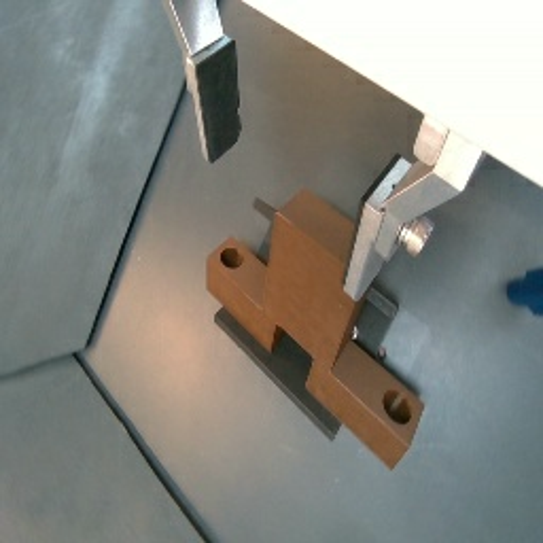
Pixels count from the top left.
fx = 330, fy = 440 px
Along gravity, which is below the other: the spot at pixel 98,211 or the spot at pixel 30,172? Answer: the spot at pixel 98,211
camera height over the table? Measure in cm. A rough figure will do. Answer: around 28 centimetres
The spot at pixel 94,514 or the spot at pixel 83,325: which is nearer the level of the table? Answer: the spot at pixel 83,325
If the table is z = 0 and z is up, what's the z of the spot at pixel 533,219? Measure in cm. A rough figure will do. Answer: around 0 centimetres
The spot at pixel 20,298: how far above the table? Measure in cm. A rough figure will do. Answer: around 6 centimetres
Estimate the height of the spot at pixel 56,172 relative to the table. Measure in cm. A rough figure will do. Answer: around 6 centimetres
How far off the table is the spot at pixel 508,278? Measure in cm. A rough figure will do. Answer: around 0 centimetres
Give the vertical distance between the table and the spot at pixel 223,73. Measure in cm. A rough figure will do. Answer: around 16 centimetres
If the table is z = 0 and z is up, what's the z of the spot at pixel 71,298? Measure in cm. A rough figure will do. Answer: around 3 centimetres
